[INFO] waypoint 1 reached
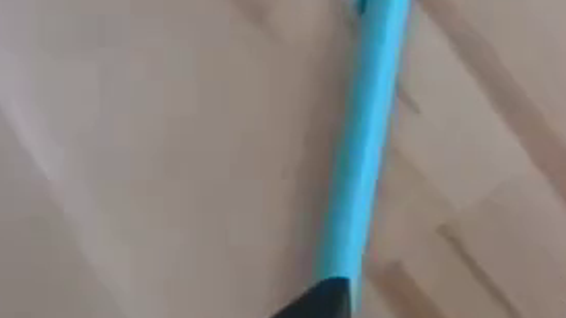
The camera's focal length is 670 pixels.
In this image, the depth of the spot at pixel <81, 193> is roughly 14.1 centimeters.
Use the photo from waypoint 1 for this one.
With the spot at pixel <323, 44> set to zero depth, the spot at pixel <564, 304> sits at -2.1 centimeters.
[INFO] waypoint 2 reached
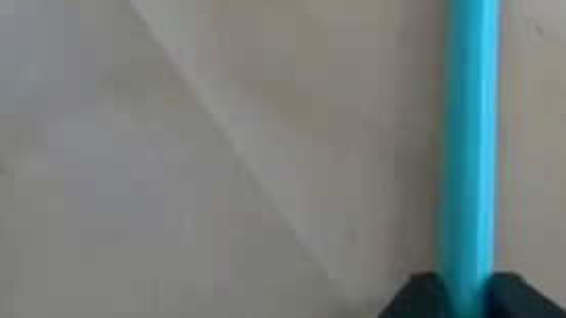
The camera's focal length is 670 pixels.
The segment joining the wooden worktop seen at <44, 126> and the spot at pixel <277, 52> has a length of 3.8 centimeters.
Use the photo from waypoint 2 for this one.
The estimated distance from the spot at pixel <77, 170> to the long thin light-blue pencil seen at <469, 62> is 6.4 centimeters.
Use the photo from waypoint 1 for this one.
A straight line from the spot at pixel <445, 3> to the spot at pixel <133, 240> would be 8.2 centimeters long.
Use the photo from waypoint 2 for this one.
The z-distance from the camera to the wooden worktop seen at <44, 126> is 11.4 centimeters.
